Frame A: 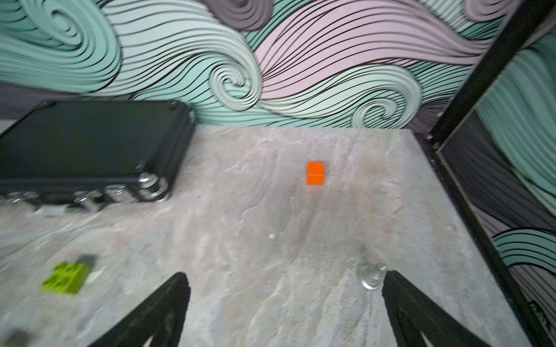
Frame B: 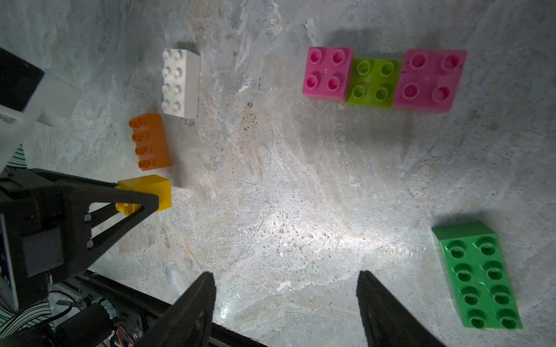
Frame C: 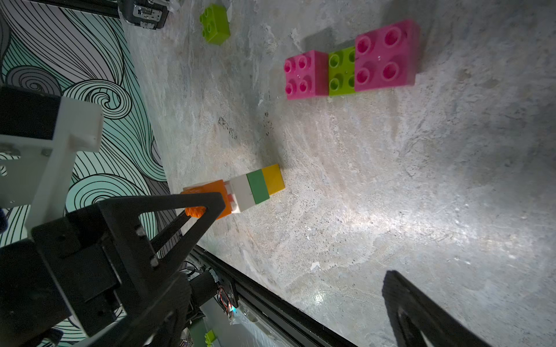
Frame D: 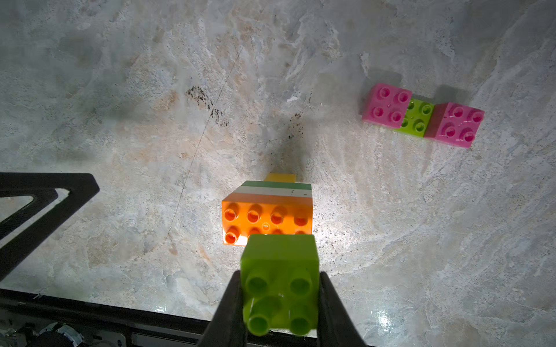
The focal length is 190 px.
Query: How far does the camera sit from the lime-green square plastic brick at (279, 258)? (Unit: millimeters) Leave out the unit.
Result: 79
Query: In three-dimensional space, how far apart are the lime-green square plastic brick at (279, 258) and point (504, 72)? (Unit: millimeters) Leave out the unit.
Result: 275
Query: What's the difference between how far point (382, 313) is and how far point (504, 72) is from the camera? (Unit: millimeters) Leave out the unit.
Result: 55
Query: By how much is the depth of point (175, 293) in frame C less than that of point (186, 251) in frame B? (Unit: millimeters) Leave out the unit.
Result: 175
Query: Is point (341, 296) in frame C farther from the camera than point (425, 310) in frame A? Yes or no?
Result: yes
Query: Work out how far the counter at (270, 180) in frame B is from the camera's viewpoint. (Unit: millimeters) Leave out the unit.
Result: 203
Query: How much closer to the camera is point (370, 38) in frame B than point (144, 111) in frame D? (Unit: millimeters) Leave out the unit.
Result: 67
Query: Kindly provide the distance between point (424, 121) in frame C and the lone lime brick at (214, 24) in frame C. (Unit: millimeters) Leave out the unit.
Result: 255
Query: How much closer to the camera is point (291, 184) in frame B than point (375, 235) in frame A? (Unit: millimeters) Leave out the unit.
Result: 116
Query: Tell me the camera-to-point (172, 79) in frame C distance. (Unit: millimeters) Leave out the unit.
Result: 415
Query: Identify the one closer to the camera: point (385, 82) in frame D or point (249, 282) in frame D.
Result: point (249, 282) in frame D
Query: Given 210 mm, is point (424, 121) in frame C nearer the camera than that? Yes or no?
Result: yes
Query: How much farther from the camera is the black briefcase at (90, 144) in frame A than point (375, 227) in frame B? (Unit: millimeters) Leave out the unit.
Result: 153
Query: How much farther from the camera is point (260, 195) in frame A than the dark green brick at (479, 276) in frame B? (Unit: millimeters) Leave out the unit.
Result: 214
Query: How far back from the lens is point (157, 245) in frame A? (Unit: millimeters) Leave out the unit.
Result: 290
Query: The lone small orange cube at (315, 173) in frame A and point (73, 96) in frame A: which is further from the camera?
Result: point (73, 96) in frame A
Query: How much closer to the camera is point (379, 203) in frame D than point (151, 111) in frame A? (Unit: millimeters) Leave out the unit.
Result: 161
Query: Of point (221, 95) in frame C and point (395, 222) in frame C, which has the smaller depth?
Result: point (395, 222) in frame C
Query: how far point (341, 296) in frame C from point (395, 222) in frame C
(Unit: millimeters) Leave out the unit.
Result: 114
